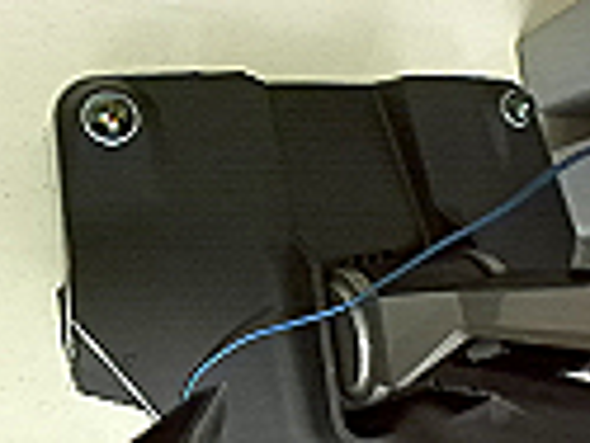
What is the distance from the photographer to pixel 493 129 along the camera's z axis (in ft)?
1.968

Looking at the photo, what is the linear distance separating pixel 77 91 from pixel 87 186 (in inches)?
3.73

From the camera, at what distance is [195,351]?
0.395 metres

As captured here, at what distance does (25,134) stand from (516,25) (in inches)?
42.92

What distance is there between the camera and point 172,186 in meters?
0.429

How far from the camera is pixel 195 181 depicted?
436 mm

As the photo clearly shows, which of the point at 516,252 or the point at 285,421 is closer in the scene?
the point at 285,421

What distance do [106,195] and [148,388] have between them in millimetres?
185

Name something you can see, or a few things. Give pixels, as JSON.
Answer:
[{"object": "thin blue cable", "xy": [398, 275]}]

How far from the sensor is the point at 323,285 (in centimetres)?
40.4

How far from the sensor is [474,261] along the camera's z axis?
43.5 cm

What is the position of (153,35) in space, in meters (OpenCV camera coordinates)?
(-0.247, -0.325, 0.739)

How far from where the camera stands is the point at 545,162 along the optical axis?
2.037 ft

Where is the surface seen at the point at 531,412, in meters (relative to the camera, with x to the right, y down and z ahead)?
(0.129, 0.105, 0.238)

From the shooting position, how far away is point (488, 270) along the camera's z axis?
422 mm

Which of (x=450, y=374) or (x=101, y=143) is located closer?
(x=450, y=374)

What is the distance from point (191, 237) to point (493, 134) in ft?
1.435

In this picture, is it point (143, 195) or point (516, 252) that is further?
point (516, 252)
